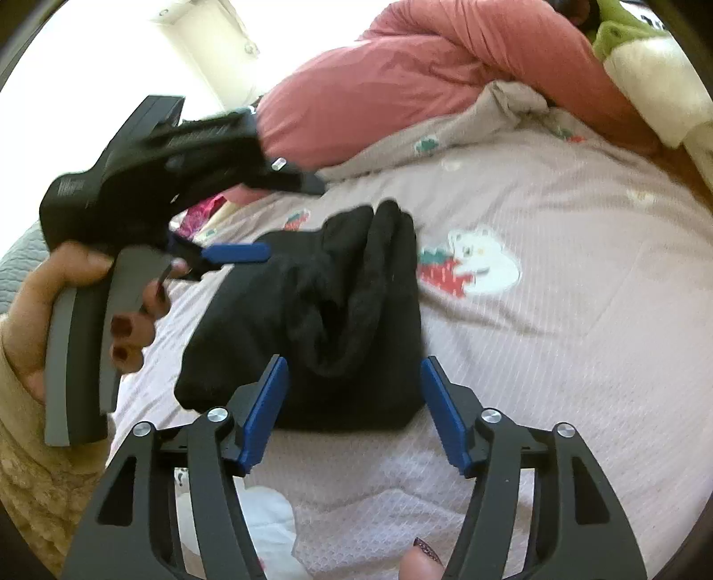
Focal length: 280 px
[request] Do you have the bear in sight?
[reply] yes
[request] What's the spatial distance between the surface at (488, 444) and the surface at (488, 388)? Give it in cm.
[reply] 7.9
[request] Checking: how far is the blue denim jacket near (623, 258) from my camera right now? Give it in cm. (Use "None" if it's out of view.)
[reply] None
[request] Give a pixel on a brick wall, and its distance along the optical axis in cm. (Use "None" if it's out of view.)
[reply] None
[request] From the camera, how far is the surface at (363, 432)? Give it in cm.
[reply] 15.0
